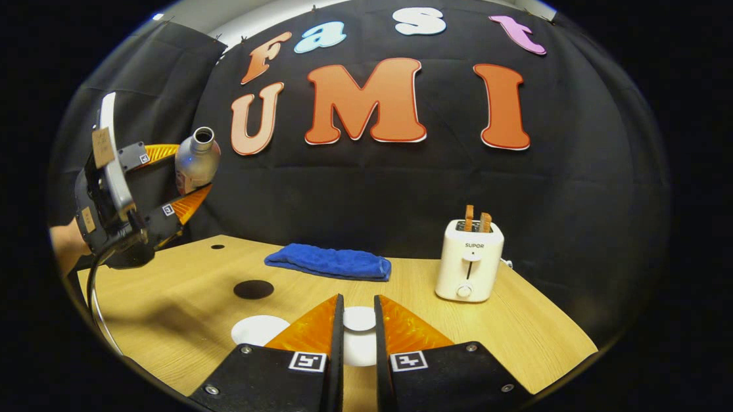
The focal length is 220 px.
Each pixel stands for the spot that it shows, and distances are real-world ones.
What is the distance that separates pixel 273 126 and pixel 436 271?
0.778m

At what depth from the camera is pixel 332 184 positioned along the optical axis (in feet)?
2.126

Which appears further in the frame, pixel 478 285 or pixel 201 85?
pixel 201 85

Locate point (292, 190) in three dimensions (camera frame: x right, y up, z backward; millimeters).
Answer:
(-255, 62, -690)

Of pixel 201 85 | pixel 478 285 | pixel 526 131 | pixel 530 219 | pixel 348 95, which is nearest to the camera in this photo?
pixel 478 285

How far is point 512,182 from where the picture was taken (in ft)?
1.537

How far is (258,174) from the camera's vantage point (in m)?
0.720

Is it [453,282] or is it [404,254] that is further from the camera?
[404,254]

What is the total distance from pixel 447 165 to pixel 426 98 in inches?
8.64

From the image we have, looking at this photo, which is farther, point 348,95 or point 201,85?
point 201,85

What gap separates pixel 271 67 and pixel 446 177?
2.855 feet

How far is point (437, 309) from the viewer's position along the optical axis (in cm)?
35.4

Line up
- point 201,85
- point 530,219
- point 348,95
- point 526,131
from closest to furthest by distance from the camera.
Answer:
point 526,131 < point 530,219 < point 348,95 < point 201,85

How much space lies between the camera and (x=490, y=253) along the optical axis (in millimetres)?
325

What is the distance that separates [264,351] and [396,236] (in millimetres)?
583

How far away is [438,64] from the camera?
1.505 feet

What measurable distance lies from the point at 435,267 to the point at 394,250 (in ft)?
0.464

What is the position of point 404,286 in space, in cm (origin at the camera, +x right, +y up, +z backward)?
(9.4, -22.0, -46.8)

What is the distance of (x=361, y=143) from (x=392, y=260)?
0.416 metres

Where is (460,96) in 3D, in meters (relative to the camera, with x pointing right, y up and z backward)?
(0.260, 0.336, -0.460)

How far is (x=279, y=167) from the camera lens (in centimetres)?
69.0

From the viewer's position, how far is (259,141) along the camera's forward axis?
0.703m

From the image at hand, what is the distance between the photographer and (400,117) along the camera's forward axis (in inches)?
21.00
